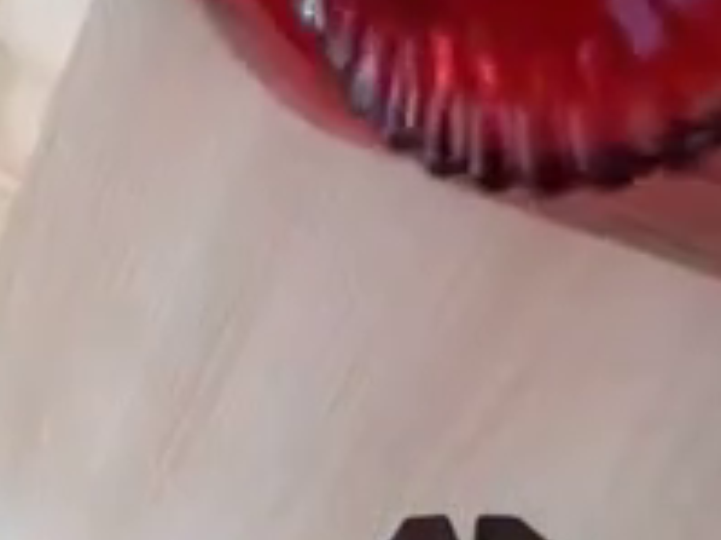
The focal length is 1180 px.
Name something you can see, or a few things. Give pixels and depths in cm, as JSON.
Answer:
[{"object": "wooden tabletop", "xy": [298, 342], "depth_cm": 21.7}]

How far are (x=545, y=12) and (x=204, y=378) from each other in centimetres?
16.6

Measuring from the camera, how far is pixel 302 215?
220mm

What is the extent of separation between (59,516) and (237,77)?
0.100 m

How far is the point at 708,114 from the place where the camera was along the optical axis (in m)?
0.071

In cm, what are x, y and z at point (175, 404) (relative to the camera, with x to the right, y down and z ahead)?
(-3.7, 2.7, 23.4)

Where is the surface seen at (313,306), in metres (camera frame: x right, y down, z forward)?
(-0.009, 0.007, 0.216)

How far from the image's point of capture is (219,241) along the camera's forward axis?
0.233 m

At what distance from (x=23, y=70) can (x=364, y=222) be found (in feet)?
1.201

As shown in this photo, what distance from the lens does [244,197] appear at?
23.0 centimetres

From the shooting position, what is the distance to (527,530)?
0.095 m

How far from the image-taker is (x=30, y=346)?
0.265 meters

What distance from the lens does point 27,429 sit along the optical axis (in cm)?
26.2

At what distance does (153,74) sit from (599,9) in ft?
0.621

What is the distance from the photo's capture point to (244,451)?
222 mm
